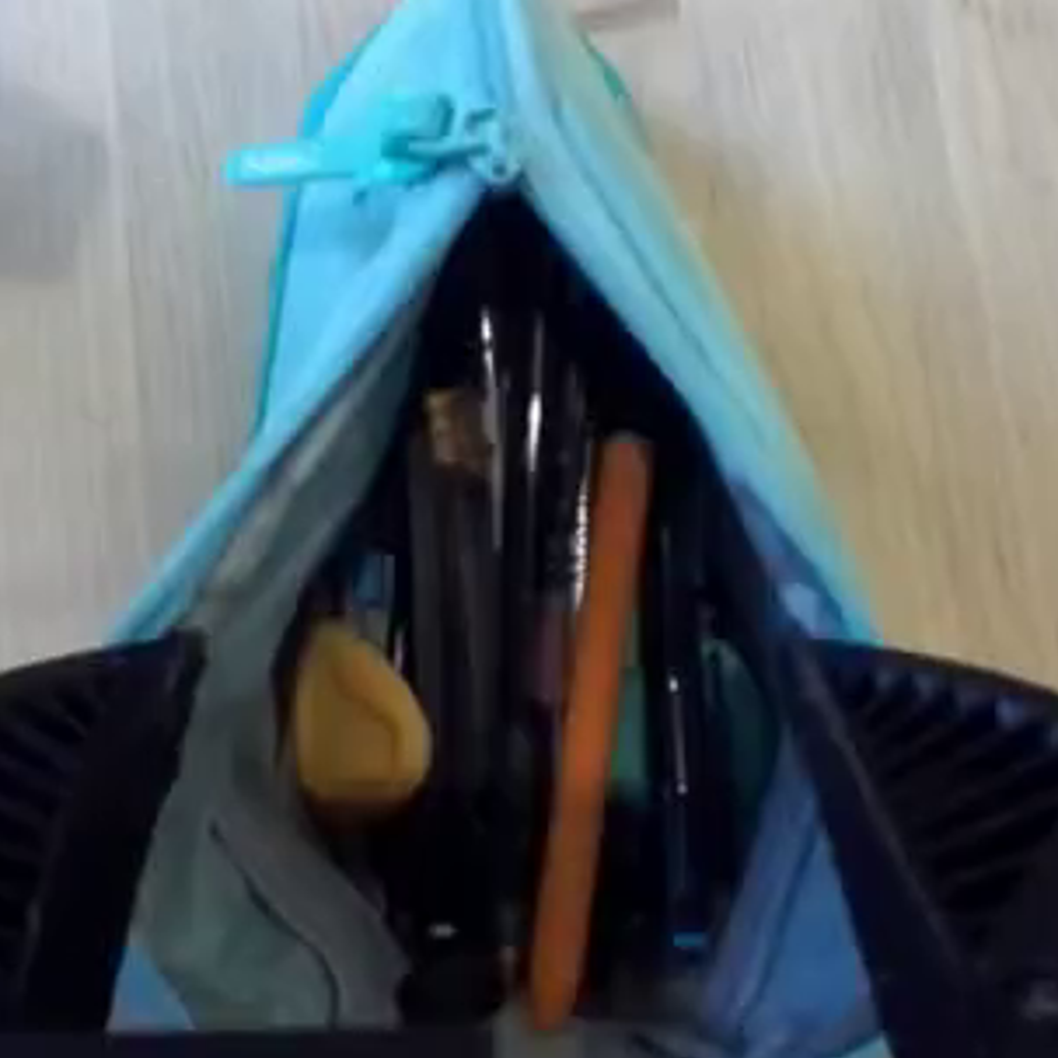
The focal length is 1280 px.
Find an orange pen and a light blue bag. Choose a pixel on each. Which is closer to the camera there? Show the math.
Orange pen: at (623, 459), depth: about 24.8 cm
Light blue bag: at (476, 109), depth: about 21.4 cm
Compare the depths: 21.4 < 24.8
Closer to the camera: light blue bag
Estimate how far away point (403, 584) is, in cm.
26.0
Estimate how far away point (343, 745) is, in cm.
25.5
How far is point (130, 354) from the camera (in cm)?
29.5
